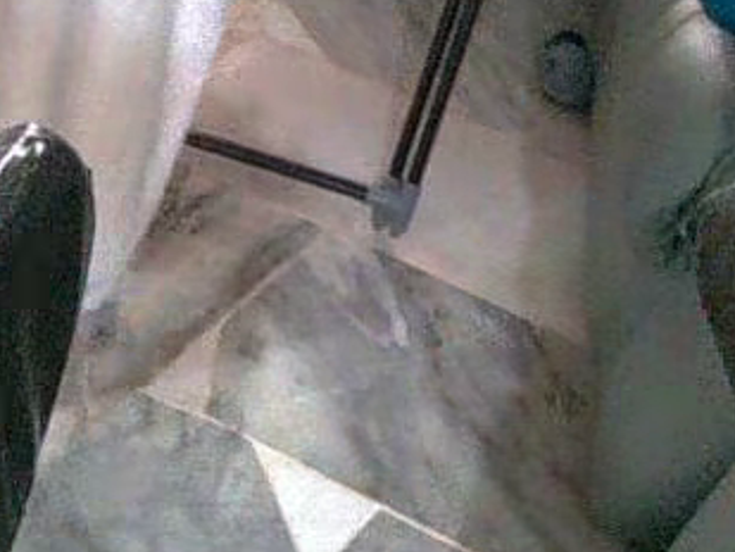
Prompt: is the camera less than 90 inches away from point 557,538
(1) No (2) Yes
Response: 2

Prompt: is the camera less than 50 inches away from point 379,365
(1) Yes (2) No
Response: 1

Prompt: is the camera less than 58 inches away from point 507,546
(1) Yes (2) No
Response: 1

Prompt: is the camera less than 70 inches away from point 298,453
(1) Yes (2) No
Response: 1

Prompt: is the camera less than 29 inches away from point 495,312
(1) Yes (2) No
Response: 2

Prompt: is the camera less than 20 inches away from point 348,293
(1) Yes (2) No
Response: 2

